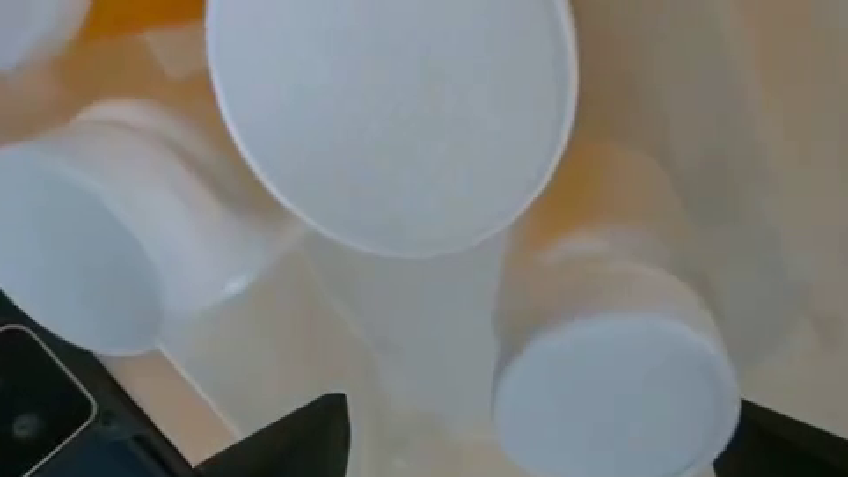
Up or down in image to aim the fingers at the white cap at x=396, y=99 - up
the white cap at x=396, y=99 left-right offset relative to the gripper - left 0.8 inches
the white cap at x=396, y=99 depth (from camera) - 2.7 inches
